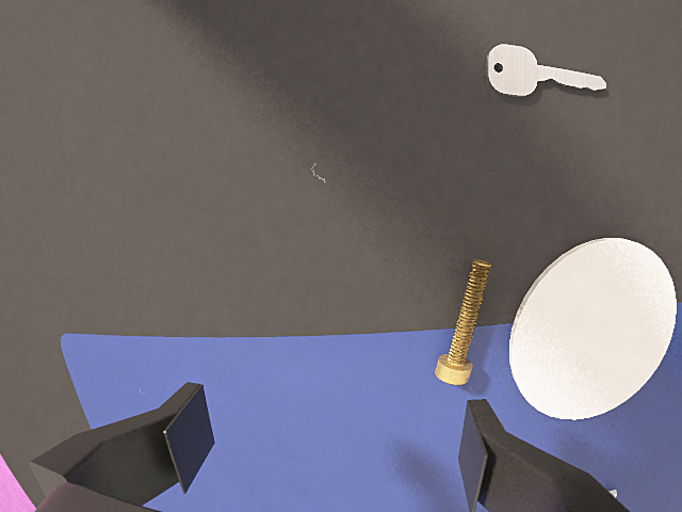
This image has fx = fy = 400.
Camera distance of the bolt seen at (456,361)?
~15.8 cm
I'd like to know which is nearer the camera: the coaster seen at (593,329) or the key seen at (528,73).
The key
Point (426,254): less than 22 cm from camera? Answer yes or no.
Yes
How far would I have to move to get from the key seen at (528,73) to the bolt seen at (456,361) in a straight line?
~12.2 cm
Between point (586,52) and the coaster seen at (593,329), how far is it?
~12.5 cm
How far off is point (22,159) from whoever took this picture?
~16.8 cm
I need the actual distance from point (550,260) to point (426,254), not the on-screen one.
~5.5 cm
